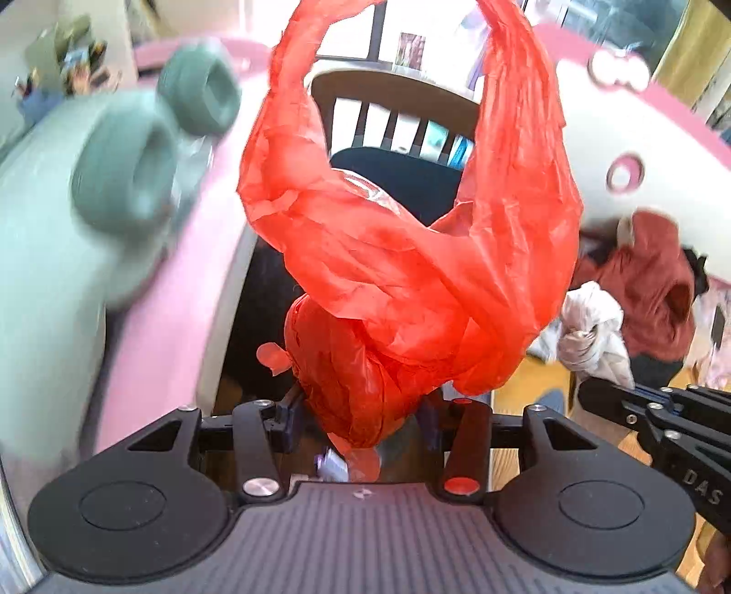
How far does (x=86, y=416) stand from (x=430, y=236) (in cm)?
30.2

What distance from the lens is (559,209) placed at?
0.071m

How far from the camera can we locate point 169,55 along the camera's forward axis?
46.6 centimetres

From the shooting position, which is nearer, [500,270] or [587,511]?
[587,511]

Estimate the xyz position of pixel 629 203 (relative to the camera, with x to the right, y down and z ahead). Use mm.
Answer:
(644, -245, 604)

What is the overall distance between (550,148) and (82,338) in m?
0.314

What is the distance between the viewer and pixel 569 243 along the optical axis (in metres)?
0.073

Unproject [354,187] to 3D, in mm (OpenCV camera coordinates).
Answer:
(-1, -30, 84)

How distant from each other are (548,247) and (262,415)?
0.092 m

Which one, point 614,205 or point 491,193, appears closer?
point 491,193

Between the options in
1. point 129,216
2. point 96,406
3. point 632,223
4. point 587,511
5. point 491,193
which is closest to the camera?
point 587,511

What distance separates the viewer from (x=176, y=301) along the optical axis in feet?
0.896

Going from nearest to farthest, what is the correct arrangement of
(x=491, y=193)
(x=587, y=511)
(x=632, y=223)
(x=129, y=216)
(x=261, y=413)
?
(x=587, y=511), (x=491, y=193), (x=261, y=413), (x=129, y=216), (x=632, y=223)

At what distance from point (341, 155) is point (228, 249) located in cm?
19.5

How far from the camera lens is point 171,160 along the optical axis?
17.5 centimetres

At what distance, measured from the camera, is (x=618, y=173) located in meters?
0.558

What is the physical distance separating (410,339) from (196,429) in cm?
6.3

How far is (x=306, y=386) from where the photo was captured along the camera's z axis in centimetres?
12.2

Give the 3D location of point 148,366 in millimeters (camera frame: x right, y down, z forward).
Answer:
(-176, 51, 244)

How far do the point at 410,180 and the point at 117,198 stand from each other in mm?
375

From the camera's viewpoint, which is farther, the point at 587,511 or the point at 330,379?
the point at 330,379

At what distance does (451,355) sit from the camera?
92 mm

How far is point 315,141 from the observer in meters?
0.085
